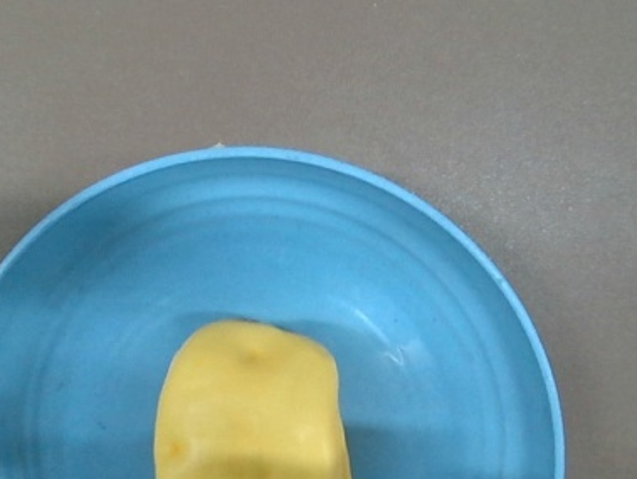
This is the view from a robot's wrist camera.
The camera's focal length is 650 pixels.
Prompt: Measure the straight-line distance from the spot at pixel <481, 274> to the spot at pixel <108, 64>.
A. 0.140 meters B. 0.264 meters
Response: A.

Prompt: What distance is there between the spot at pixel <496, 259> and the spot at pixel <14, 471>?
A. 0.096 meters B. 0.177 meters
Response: B.

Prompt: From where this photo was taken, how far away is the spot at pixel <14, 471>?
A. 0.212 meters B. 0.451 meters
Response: A.

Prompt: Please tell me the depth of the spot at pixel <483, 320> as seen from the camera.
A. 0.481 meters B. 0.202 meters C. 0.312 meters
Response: B.

